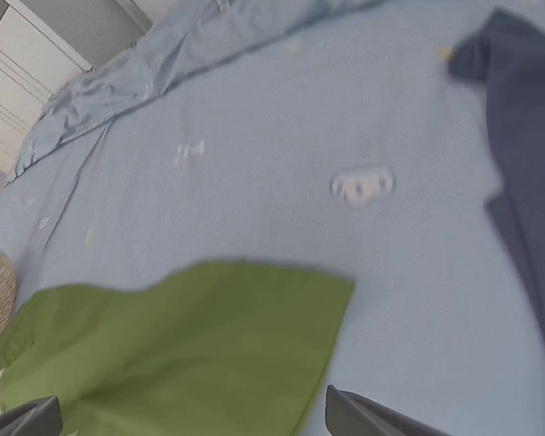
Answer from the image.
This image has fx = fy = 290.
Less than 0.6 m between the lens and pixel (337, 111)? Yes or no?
Yes.
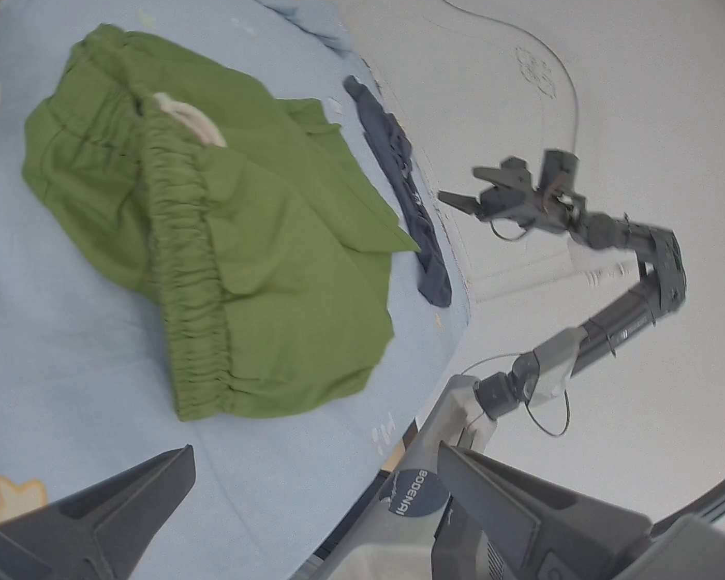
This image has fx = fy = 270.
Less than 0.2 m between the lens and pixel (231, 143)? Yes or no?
Yes.
